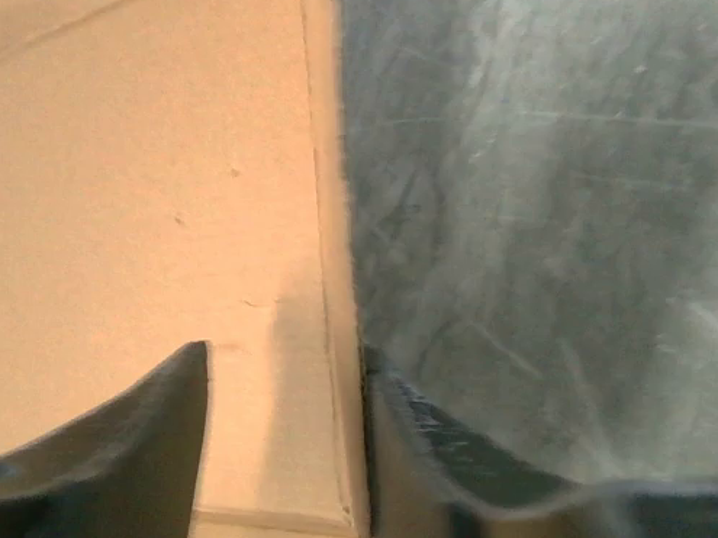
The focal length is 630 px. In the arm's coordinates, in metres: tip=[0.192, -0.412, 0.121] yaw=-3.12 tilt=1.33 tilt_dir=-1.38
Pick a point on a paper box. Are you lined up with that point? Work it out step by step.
Paper box: at (52, 203)
Spot straight below the gripper: (453, 422)
Gap right in the image: about -0.114 m
Gap up in the image: about 0.078 m
Image right, in the arm's axes = (cos(yaw), sin(yaw)) = (cos(-3.12), sin(-3.12)) = (-1.000, -0.022)
Image up, in the arm's axes = (-sin(yaw), cos(yaw)) = (0.022, -1.000)
Move = gap right * image right + gap up * image up = -0.114 * (-1.000, -0.022) + 0.078 * (0.022, -1.000) = (0.116, -0.075) m
Goal = tip + move = (0.192, -0.412) + (0.116, -0.075) = (0.308, -0.487) m
Length of the move = sqrt(0.116^2 + (-0.075)^2) = 0.138 m
Lined up (within 0.02 m)? 0.138 >= 0.02, so no
